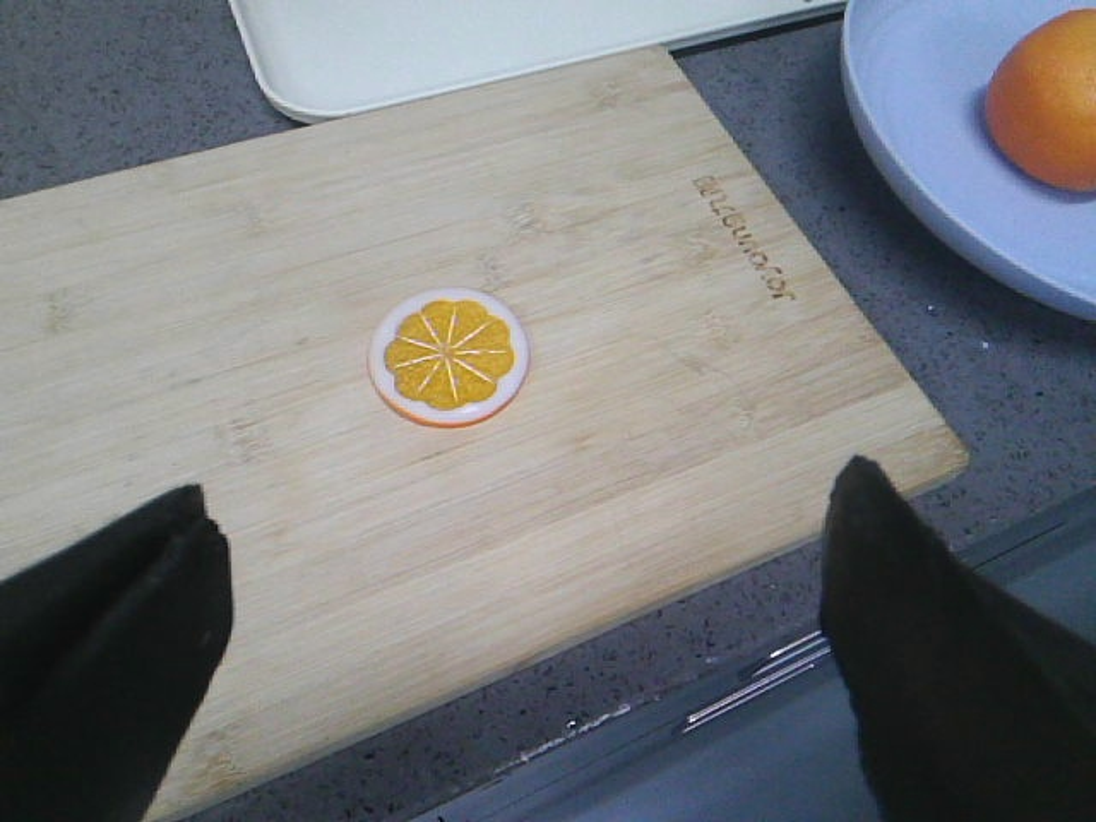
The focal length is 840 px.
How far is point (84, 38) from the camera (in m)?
0.41
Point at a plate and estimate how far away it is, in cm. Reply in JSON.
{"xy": [918, 60], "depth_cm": 41.9}
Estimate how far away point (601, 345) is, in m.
0.31
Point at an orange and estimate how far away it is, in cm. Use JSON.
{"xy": [451, 346], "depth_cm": 30.5}
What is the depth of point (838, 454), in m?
0.29
